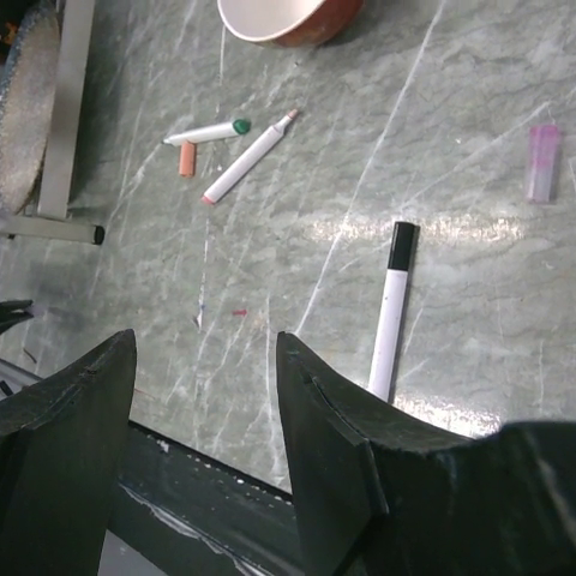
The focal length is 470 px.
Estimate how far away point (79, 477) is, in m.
0.09
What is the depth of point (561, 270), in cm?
24.1
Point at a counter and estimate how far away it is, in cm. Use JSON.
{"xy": [307, 216], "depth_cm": 35.3}
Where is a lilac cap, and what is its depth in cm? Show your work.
Position in the image: (544, 162)
Endpoints: (540, 201), (547, 124)
Size in the image = √((547 - 540)² + (201 - 124)²) = 77 px
Actual size ≈ 4.2 cm
Depth = focal length · actual size / size in the image = 470 · 4.2 / 77 = 25.6 cm
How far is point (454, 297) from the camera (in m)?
0.28
